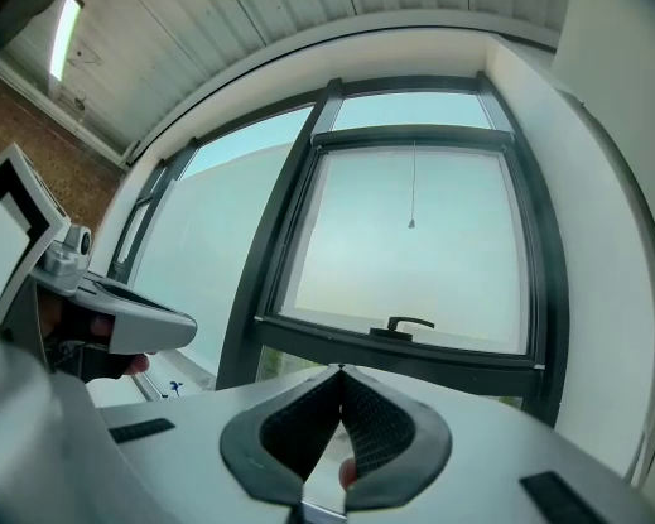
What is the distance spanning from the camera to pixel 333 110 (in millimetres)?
952

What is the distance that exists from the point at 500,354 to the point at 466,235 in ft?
1.195

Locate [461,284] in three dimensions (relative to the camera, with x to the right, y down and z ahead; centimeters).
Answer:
(38.5, 6.2, 47.5)

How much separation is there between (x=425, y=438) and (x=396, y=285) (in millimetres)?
531

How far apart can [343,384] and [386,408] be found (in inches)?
1.37

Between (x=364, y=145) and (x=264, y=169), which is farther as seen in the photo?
(x=264, y=169)

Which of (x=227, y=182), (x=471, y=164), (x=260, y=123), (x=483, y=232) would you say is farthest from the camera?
(x=260, y=123)

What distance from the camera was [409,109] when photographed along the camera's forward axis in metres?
0.837

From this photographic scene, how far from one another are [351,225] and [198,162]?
1.783 metres

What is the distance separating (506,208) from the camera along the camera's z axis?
49.3 cm

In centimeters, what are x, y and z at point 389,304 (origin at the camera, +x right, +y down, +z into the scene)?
(18.0, 12.5, 53.0)

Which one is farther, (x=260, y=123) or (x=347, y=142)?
(x=260, y=123)

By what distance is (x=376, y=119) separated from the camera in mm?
876

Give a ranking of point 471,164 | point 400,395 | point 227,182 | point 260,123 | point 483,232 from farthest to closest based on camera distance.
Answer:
point 260,123, point 227,182, point 471,164, point 483,232, point 400,395

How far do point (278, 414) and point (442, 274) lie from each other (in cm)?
57.2

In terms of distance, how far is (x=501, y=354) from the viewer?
13.22 inches

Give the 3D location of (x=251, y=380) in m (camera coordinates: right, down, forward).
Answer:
(-0.266, 0.403, 0.569)

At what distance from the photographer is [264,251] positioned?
2.045 feet

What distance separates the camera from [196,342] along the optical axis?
2.543 feet

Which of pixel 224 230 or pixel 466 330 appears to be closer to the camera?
pixel 466 330

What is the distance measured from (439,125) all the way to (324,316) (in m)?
0.828

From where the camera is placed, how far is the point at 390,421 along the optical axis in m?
0.062

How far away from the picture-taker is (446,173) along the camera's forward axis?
0.622 meters
